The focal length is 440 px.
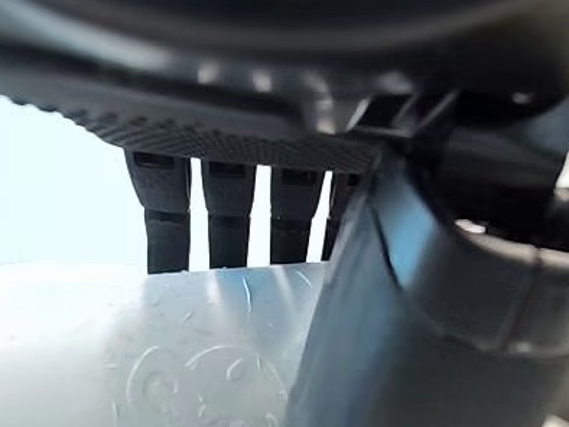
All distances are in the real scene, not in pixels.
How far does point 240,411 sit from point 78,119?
0.220ft

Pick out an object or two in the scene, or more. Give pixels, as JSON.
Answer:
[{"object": "cup", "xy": [145, 413]}]

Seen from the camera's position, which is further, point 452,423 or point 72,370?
point 72,370

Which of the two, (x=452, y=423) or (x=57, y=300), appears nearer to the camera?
(x=452, y=423)

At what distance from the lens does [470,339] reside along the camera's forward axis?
50 millimetres

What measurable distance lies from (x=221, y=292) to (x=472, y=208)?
7.0cm

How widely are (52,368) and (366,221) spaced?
81 mm

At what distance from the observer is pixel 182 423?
93mm

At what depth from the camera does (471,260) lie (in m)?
0.047

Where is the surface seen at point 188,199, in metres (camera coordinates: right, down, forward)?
(-0.028, -0.004, 0.133)

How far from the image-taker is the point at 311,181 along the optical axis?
0.121 m

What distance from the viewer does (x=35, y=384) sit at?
0.094 metres

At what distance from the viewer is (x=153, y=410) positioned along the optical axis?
0.094 m

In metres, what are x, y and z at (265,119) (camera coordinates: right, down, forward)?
(-0.002, -0.012, 0.058)

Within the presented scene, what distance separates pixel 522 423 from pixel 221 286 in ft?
0.251

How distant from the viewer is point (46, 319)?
0.104 m

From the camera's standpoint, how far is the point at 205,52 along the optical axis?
48 mm
